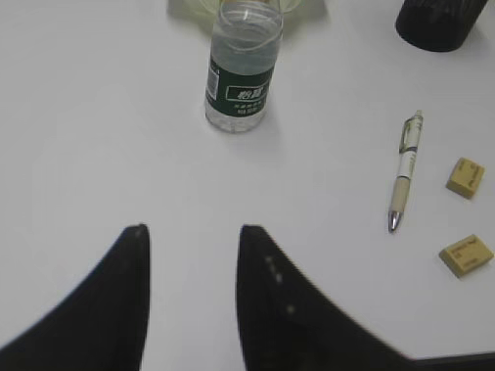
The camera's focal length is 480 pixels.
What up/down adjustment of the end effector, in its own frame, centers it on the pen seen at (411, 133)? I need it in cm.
8.6 centimeters down.
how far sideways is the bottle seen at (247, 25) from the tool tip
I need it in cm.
4.6 centimeters to the right.
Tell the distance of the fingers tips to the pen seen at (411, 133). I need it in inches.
15.2 inches.
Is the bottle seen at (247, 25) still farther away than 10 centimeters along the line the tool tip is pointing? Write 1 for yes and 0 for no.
1
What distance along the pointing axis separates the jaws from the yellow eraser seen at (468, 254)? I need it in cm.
20.9 centimeters.
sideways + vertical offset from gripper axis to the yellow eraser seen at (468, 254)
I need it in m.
0.210 meters to the right, 0.141 meters down.
